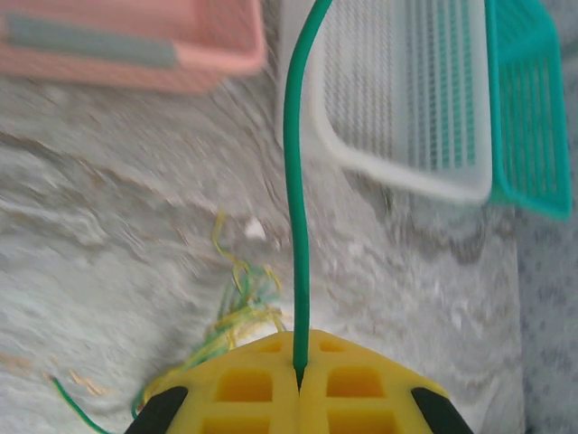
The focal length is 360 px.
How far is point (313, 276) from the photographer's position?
0.360m

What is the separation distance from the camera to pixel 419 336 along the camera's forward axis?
1.502 ft

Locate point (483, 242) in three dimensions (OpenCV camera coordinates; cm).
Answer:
(31.9, 4.2, 59.1)

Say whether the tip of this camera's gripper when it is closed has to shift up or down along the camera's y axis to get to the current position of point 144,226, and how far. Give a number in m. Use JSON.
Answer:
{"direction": "up", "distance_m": 0.028}

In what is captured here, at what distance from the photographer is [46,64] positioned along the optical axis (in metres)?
0.208

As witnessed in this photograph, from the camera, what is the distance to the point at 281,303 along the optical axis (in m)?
0.333

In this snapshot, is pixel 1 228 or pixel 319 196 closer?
pixel 1 228

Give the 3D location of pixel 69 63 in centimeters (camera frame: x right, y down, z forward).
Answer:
(-13.3, -9.1, 20.8)

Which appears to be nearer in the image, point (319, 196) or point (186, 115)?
point (186, 115)

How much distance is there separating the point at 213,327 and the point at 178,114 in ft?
0.576

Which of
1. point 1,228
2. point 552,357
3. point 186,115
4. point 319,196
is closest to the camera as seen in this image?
point 1,228

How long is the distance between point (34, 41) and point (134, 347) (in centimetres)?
19.6

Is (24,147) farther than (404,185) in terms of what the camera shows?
No

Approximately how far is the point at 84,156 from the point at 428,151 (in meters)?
0.367

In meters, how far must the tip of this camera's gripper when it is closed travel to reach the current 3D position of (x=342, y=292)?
0.298

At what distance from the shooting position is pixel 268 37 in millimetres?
354

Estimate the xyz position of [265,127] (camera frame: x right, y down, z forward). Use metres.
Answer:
(-0.027, -0.086, 0.341)

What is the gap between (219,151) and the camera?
30.9 centimetres

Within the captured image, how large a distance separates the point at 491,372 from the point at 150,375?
54.2 centimetres

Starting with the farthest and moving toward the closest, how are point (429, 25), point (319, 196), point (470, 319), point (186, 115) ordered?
point (470, 319)
point (429, 25)
point (319, 196)
point (186, 115)

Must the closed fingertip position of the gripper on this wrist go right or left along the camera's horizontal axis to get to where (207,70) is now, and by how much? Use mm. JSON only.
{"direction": "left", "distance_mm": 57}

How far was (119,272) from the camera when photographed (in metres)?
0.251

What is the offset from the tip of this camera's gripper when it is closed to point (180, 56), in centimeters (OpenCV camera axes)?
(-6.8, -13.0, 11.4)

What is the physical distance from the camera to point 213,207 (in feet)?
0.986

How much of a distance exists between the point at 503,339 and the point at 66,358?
25.26 inches

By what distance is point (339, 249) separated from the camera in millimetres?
386
